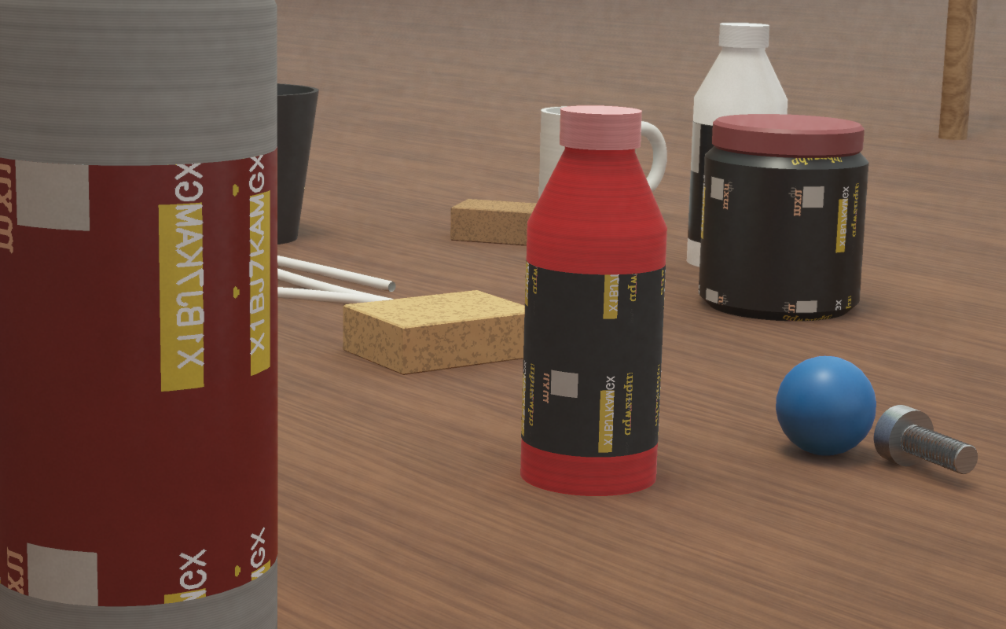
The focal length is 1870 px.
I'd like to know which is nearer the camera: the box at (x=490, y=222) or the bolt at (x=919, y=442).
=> bolt
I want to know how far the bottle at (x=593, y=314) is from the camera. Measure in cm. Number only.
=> 67.8
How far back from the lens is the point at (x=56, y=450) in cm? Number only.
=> 45.7
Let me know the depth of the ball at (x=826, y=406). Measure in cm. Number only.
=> 73.2
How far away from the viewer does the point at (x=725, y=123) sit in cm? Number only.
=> 100.3
